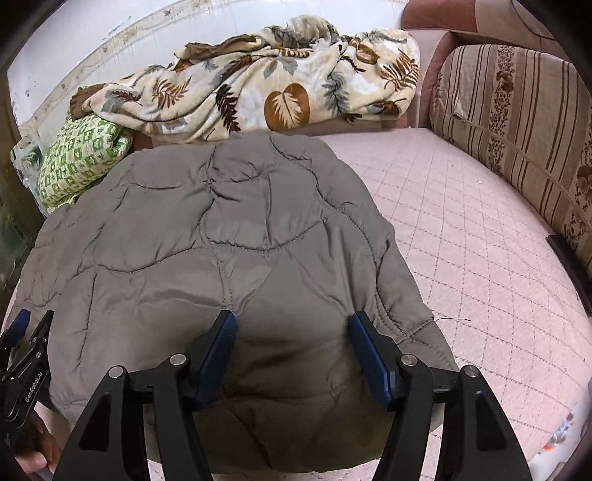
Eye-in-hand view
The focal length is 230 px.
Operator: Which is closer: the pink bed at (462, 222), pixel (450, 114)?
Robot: The pink bed at (462, 222), it seems.
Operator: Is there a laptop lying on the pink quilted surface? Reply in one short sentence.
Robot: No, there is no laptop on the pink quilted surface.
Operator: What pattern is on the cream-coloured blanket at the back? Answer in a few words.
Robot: Brown and grey leaves
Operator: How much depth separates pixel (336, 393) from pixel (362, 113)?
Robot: My estimate is 0.353 m.
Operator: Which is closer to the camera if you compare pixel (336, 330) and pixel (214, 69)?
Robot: Pixel (336, 330) is nearer.
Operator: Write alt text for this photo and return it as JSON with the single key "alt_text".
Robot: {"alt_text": "Black gripper fingers with blue pads in front of a puffy grey-brown quilted item on a pink quilted surface, with a patterned blanket and a striped cushion behind."}
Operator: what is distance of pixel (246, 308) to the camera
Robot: It's 0.112 m away.
